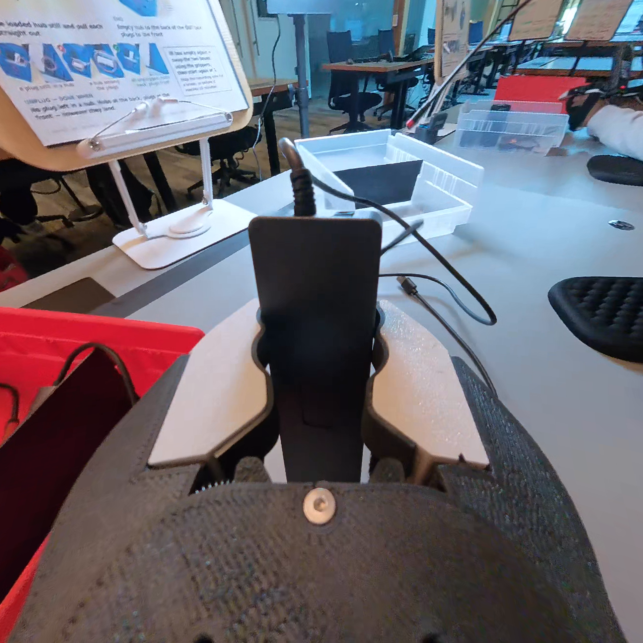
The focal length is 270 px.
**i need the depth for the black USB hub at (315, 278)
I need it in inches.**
About 3.8 inches.

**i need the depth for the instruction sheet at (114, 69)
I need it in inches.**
About 12.8 inches.

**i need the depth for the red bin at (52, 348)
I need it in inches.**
About 9.0 inches.

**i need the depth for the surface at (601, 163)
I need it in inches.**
About 27.1 inches.

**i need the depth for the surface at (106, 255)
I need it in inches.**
About 17.7 inches.

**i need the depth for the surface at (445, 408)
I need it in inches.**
About 2.9 inches.

